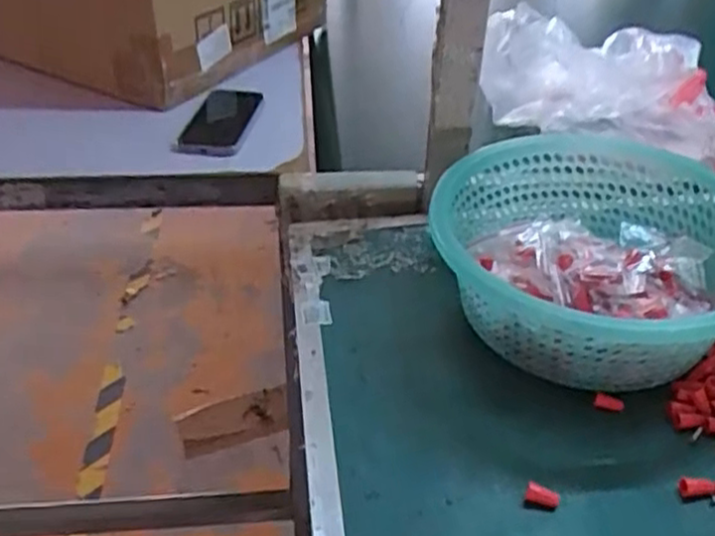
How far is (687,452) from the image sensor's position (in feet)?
1.75

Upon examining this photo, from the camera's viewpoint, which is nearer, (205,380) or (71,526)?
(71,526)

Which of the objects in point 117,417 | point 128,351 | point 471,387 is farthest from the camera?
point 128,351

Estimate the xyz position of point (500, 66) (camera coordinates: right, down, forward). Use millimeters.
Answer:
(182, -258, 938)

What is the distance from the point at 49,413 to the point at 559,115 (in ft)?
4.00

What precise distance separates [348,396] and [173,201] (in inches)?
14.63

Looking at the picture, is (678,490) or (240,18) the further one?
(240,18)

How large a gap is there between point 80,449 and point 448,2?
1185 millimetres

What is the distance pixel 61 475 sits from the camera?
1.44m

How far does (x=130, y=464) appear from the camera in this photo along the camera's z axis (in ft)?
4.65

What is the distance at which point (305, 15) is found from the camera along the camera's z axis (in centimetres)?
117.0

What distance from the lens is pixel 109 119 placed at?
96.1 cm

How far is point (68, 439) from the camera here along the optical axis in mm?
1493

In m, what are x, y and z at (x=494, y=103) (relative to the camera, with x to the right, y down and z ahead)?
(0.183, -0.220, 0.985)

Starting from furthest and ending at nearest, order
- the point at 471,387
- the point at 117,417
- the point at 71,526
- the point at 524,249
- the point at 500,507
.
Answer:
the point at 117,417
the point at 71,526
the point at 524,249
the point at 471,387
the point at 500,507

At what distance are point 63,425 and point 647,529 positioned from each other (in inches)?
51.44

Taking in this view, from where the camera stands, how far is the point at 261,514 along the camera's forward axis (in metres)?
1.24

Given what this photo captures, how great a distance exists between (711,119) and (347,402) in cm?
58.4

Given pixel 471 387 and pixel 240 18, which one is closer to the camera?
pixel 471 387

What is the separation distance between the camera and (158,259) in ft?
6.49

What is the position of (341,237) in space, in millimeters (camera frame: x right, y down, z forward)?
(-16, -30, 743)

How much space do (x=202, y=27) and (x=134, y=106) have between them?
0.482 feet

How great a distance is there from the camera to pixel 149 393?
1600 millimetres
